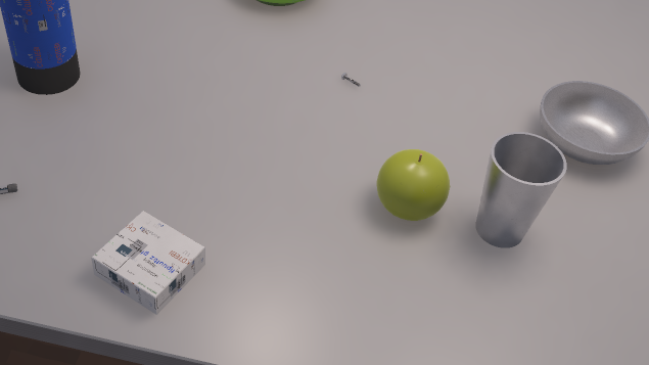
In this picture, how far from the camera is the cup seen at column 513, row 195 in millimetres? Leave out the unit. 787
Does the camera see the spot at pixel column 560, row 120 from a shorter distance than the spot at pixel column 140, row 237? No.
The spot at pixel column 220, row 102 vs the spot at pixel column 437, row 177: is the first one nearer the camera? No.
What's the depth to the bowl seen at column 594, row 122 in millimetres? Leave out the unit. 1005
